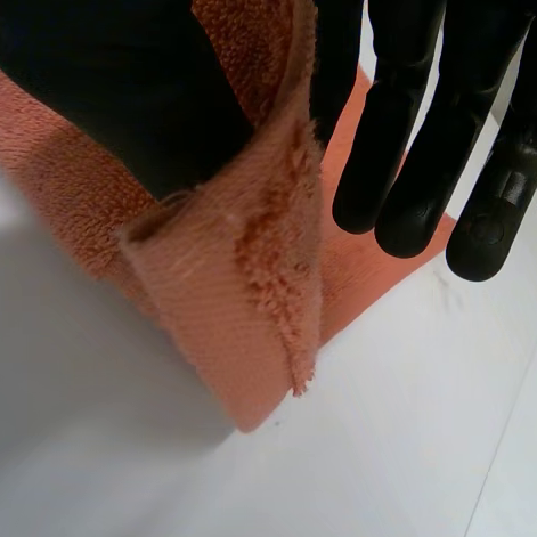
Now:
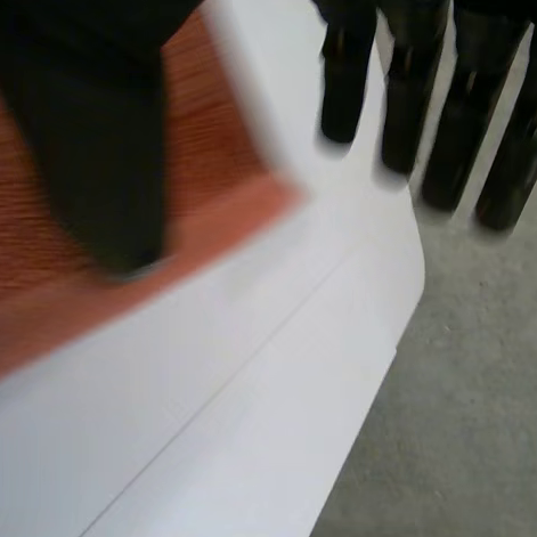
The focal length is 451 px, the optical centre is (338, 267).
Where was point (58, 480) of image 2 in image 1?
[465, 471]
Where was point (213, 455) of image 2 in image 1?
[524, 464]
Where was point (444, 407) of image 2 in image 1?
out of view
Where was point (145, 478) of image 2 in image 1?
[497, 475]
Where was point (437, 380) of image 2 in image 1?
out of view
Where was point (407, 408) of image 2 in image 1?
out of view
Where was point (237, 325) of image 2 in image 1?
[507, 374]
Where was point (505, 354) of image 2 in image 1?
out of view
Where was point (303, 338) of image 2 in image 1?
out of view
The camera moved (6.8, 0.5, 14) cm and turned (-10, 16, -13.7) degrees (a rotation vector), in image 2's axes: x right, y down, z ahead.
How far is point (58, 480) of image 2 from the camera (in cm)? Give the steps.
Match in image 1: (465, 471)
Lens distortion: small
Corrected for the turn = (465, 471) rotated by (10, -16, 13.7) degrees = (295, 386)
Parallax in x = 295 − 58 = 237 px
Pixels from centre = 295 − 338 = -43 px
Depth = (focal length × move right − pixels from centre × move ahead) / parallax = (451 × 6.8 − (-43) × 14) / 237 = (3066.8 − (-602)) / 237 = 3668.8 / 237 = 15.5 cm
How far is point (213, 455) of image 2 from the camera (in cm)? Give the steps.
Match in image 1: (524, 464)
Lens distortion: small
Corrected for the turn = (524, 464) rotated by (10, -16, 13.7) degrees = (347, 388)
Parallax in x = 347 − 213 = 134 px
Pixels from centre = 347 − 338 = 9 px
Depth = (focal length × move right − pixels from centre × move ahead) / parallax = (451 × 6.8 − 9 × 14) / 134 = (3066.8 − 126) / 134 = 2940.8 / 134 = 21.9 cm
